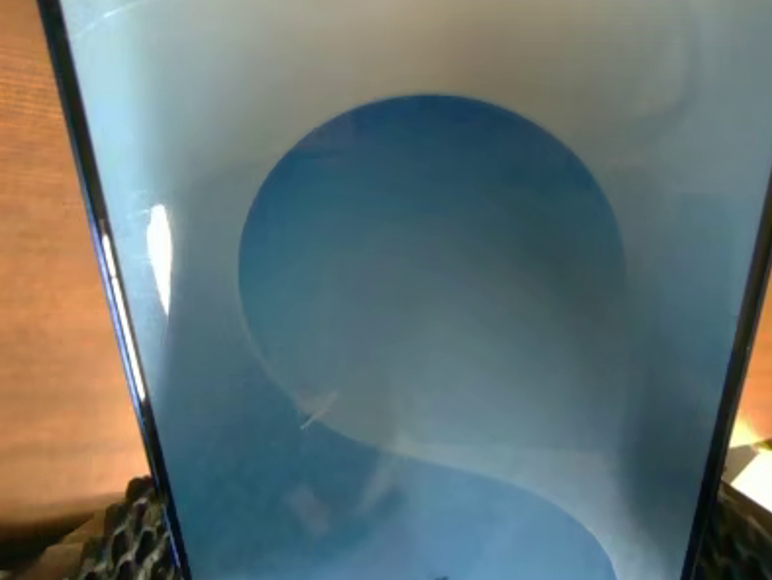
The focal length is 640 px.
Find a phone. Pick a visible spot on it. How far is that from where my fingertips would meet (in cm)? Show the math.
Where the fingertips would meet: at (434, 518), depth ≈ 9.5 cm
Phone: at (435, 144), depth ≈ 6.8 cm
Forward = object depth - fingertip depth = 6.8 - 9.5 = -2.7 cm
Right of the fingertips ≈ 0.0 cm
Down from the fingertips ≈ -5.0 cm
Total distance = √(forward² + right² + down²) = √((-2.7)² + 0.0² + (-5.0)²) = 5.7 cm
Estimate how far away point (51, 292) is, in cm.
25.3
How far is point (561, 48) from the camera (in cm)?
6.4
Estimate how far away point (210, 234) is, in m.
0.072
